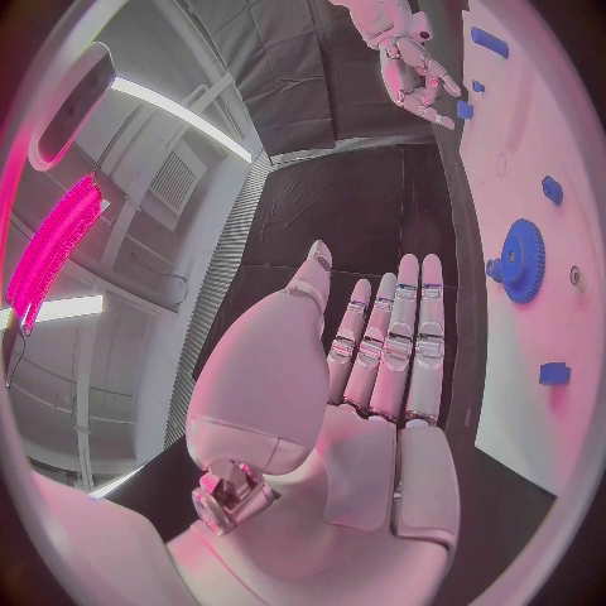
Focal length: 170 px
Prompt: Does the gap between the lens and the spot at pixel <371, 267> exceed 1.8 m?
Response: No.

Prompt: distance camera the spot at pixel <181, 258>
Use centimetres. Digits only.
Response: 163.7

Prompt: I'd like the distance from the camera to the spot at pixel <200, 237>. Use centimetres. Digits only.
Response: 163.8

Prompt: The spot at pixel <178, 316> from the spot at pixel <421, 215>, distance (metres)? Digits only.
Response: 2.040

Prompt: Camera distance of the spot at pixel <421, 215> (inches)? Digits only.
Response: 26.7

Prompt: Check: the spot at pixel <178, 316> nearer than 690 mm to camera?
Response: No.

